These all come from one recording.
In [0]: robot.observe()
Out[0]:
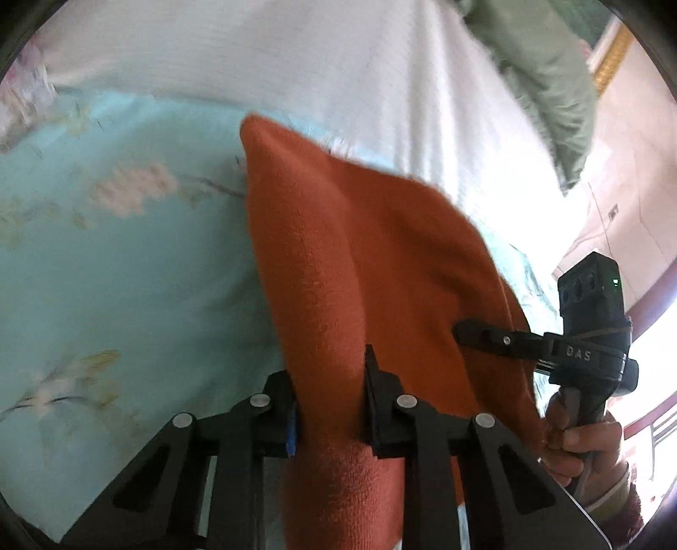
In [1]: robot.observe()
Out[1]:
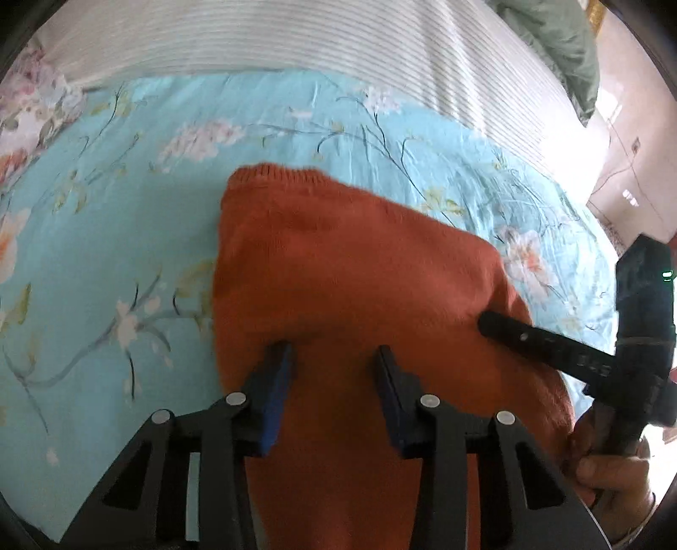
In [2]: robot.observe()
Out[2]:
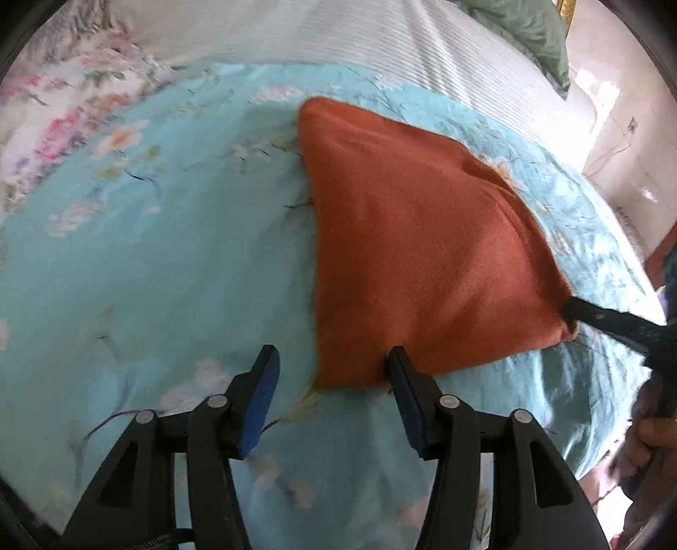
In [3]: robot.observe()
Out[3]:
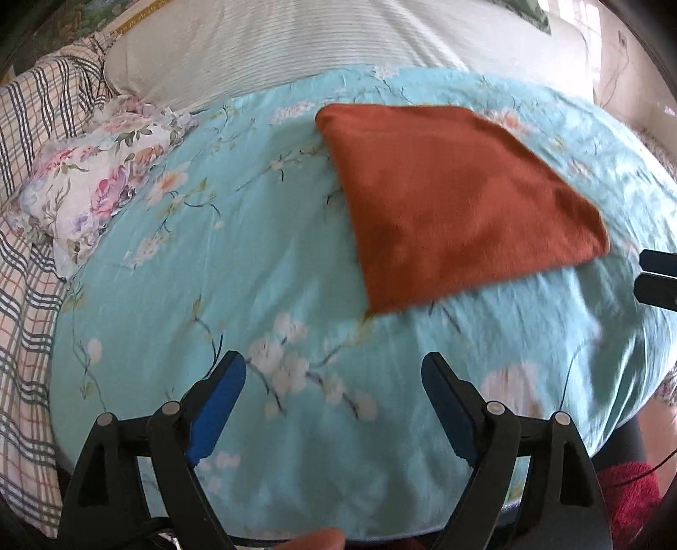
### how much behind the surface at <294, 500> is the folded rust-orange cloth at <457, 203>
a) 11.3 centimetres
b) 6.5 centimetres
b) 6.5 centimetres

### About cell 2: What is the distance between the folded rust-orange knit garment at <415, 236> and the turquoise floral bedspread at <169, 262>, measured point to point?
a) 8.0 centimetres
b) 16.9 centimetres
b) 16.9 centimetres

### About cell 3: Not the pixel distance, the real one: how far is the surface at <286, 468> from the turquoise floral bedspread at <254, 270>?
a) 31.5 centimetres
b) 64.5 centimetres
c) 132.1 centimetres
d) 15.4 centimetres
d) 15.4 centimetres

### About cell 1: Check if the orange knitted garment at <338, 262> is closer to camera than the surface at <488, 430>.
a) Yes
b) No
b) No

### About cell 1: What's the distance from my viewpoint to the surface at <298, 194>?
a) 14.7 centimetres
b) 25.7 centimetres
a) 14.7 centimetres

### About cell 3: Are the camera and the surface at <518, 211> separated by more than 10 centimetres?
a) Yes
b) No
a) Yes

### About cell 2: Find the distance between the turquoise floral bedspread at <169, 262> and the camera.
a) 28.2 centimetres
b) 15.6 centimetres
b) 15.6 centimetres

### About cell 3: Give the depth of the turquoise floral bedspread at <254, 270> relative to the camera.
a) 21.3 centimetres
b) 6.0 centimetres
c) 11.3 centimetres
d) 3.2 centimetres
a) 21.3 centimetres

